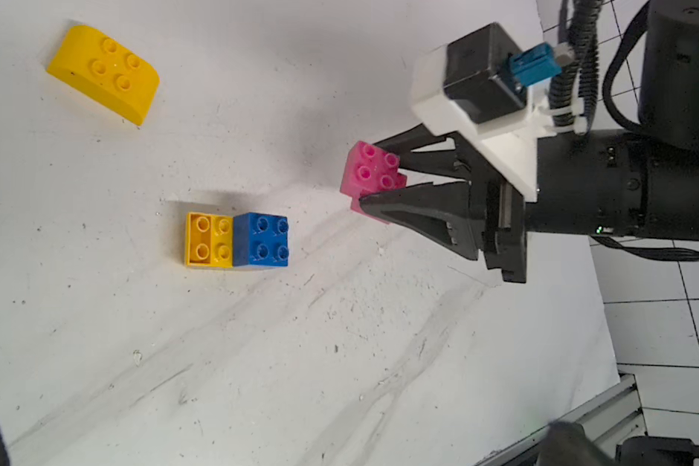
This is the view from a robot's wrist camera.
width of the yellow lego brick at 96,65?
0.036 m
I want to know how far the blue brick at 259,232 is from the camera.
0.321 m
